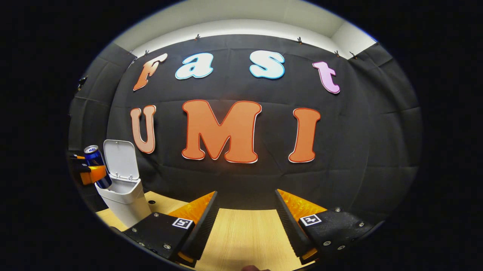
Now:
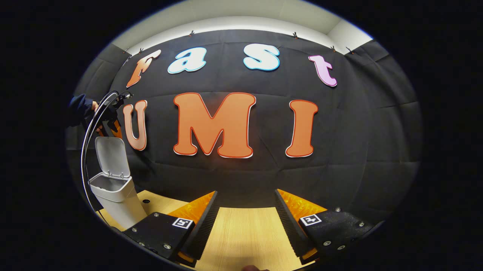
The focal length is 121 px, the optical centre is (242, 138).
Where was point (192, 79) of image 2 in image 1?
[200, 86]
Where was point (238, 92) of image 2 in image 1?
[244, 101]
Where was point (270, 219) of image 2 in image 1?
[272, 221]
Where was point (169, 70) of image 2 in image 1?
[176, 76]
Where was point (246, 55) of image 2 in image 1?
[252, 63]
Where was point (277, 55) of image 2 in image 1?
[282, 63]
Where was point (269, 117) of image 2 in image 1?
[274, 125]
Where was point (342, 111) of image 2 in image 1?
[344, 118]
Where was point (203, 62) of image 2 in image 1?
[211, 69]
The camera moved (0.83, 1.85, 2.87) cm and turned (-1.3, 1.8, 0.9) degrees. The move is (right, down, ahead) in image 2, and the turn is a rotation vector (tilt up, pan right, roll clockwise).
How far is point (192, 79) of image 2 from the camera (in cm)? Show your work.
Match in image 1: (200, 86)
Lens distortion: too large to triangulate
Estimated depth ≈ 46.6 cm
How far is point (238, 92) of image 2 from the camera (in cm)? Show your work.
Match in image 1: (244, 101)
Lens distortion: too large to triangulate
Estimated depth ≈ 46.3 cm
